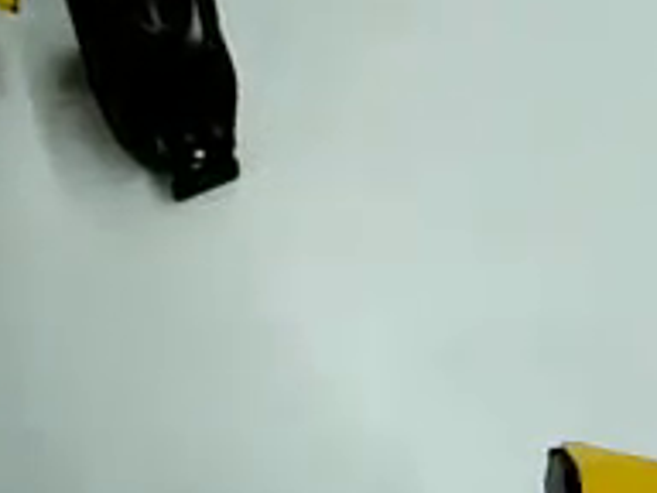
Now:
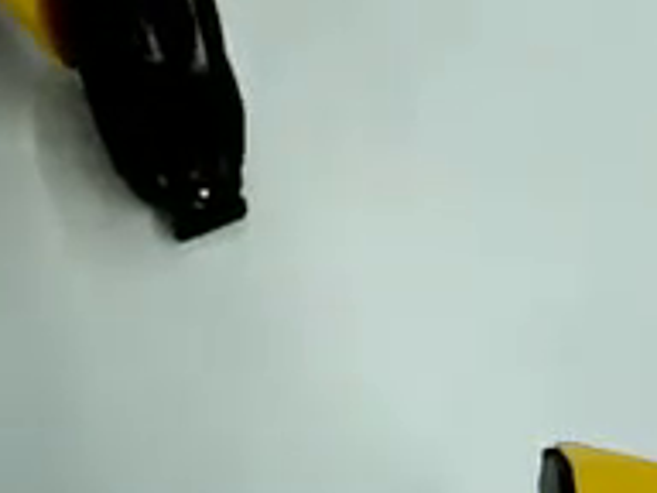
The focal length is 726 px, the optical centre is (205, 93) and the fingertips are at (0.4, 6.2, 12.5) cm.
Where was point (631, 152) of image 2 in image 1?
[601, 126]
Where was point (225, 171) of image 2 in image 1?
[219, 136]
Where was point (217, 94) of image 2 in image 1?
[213, 68]
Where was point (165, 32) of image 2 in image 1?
[165, 4]
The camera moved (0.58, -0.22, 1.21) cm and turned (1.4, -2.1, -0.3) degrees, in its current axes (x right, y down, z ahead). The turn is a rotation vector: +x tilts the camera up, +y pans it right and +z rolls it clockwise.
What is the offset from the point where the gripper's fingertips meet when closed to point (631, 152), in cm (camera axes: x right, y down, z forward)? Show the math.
Match in image 1: (601, 126)
Lens distortion: too large to triangulate
Depth ≈ 21.7 cm
Right of the camera ≈ 14.5 cm
Down from the camera ≈ 2.0 cm
Offset = (right, down, depth) - fingertips = (14.5, 2.0, 21.7) - (0.4, 6.2, 12.5) = (14.1, -4.2, 9.2) cm
Is that point where the fingertips would close? no
